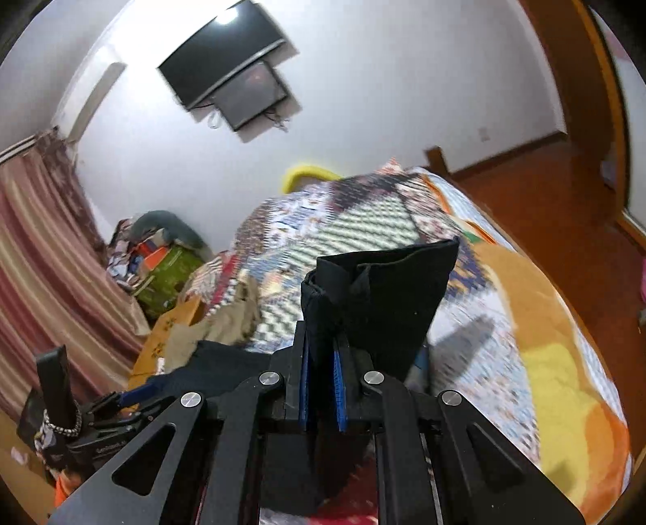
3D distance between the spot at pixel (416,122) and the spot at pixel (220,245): 1.64 m
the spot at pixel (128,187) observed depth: 1.51 m
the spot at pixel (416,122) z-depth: 1.30 m
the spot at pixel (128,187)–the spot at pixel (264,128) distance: 1.24 m
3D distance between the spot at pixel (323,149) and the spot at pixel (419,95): 0.70 m
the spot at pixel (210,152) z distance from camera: 1.42 m
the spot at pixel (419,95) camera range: 1.19 m
